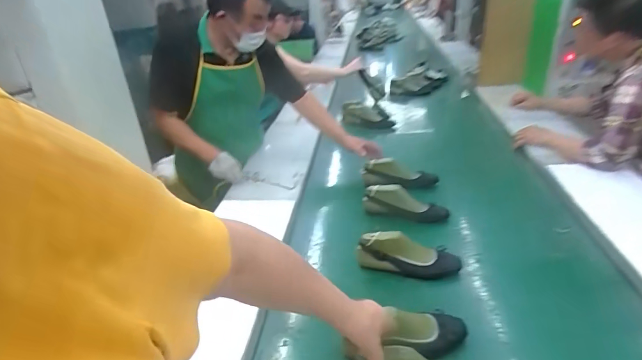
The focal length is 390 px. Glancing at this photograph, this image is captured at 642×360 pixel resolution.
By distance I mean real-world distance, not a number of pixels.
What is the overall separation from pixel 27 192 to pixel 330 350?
760 millimetres

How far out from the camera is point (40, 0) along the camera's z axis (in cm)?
74.0

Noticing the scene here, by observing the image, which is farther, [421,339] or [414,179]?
[414,179]

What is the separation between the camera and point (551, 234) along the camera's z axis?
111.4 centimetres

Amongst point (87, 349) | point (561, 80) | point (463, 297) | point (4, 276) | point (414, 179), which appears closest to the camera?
point (4, 276)

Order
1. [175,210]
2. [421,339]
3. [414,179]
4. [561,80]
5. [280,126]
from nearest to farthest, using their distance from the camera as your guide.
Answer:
[175,210] < [421,339] < [414,179] < [280,126] < [561,80]

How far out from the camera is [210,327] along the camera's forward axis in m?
0.535

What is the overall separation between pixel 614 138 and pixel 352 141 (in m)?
0.899

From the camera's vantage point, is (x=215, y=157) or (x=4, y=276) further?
(x=215, y=157)

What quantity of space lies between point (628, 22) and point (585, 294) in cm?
105.6

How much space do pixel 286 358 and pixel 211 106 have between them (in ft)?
3.471

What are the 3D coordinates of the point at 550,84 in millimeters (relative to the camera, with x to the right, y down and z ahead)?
(1312, -547, 2206)

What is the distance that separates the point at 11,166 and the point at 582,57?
7.921 feet

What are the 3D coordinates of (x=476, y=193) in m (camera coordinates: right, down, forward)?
(0.522, 0.046, 1.298)

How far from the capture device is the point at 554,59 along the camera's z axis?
237.1cm

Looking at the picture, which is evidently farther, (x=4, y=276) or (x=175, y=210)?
(x=175, y=210)

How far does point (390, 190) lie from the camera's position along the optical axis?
1206 millimetres

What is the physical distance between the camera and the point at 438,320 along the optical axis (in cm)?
81.2

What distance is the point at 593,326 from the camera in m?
0.841

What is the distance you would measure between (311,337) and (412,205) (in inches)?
20.80

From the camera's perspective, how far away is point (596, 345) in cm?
80.1

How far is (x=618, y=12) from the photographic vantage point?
4.321 ft

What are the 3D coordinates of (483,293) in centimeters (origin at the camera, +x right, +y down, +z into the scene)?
(38.8, 27.1, 91.9)
